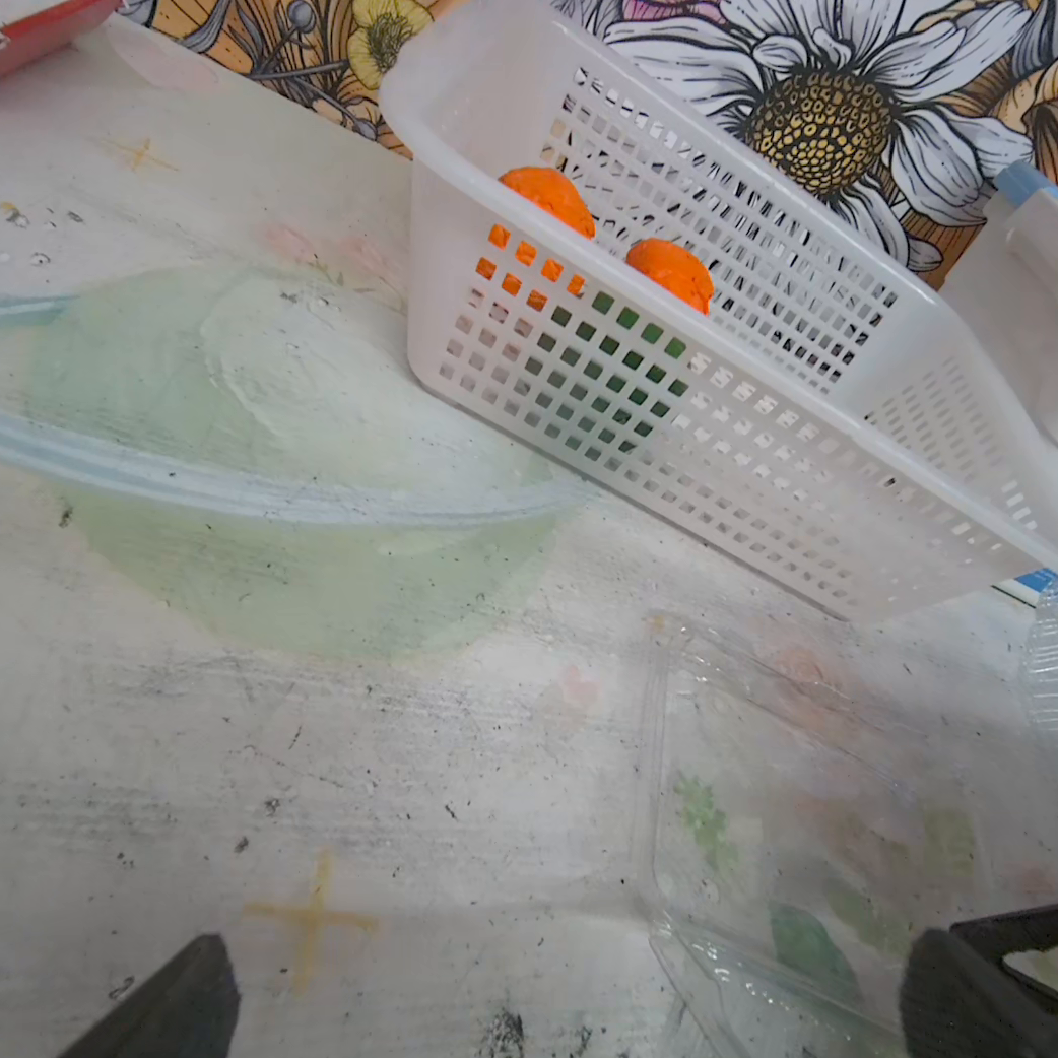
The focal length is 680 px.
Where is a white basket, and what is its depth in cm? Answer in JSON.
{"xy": [813, 420], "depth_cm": 25.4}
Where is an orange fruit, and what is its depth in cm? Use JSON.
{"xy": [664, 251], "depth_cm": 37.7}
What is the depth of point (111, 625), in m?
0.189
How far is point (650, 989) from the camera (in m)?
0.205
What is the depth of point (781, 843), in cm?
26.2
